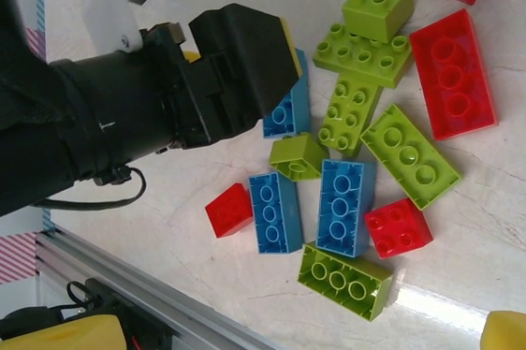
<question>What's the left-right and up-down distance between where the gripper is pointing and the aluminium rail @ (234, 342)? Reply in plain English.</question>
<answer>6.3 cm to the left and 22.5 cm down.</answer>
<question>How far must the jaws travel forward to reach the level of the aluminium rail @ (234, 342)? Reply in plain English.</question>
<answer>I'd say 19.7 cm.</answer>
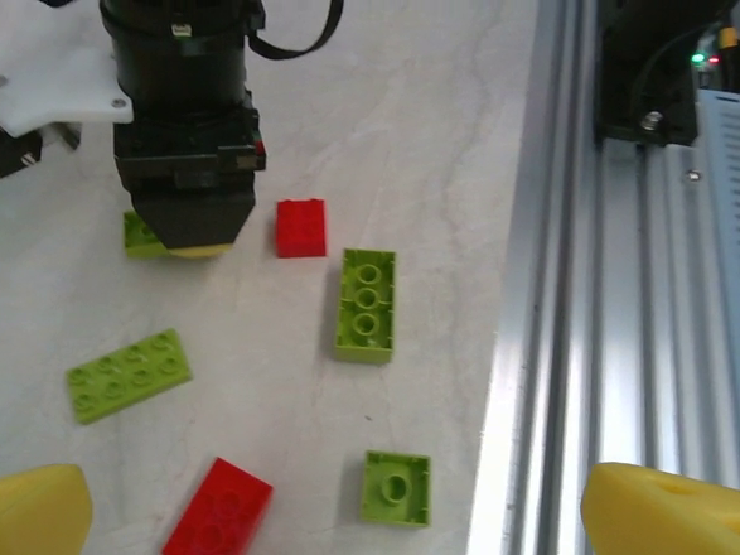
<question>What's the left-right and up-down distance between where the gripper is pointing and the white bracket @ (43, 106)? Reply in plain English.</question>
<answer>12.2 cm to the left and 5.7 cm up.</answer>
<question>How far must the jaws travel forward to reach the level of the white bracket @ (43, 106)? Reply in plain English.</question>
<answer>I'd say 15.5 cm.</answer>
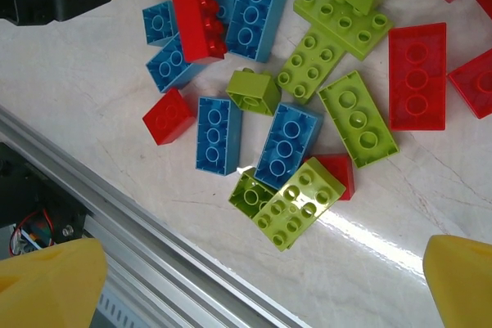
<question>What's the left-right and up-down distance between where the gripper is pointing and the long red brick @ (418, 76)? Reply in plain English.</question>
<answer>9.7 cm to the right and 1.7 cm up.</answer>
<question>How far must the jaws travel forward to reach the level of the lime green brick @ (299, 203)? Reply in plain English.</question>
<answer>I'd say 10.6 cm.</answer>
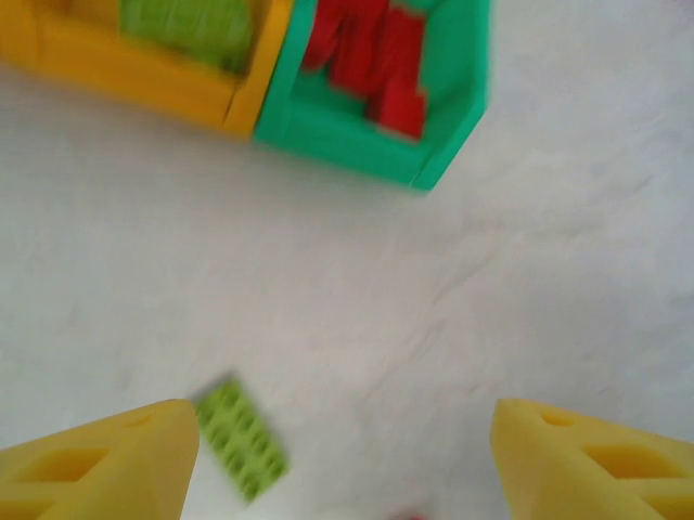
<question>What's the left-right and up-down distance between where the gripper is pointing and the flat lime brick? Reply in plain English.</question>
<answer>5.6 cm to the left and 12.2 cm down.</answer>
<question>How far must the jaws travel forward to reach the level of the flat lime brick? Reply in plain English.</question>
<answer>I'd say 10.2 cm.</answer>
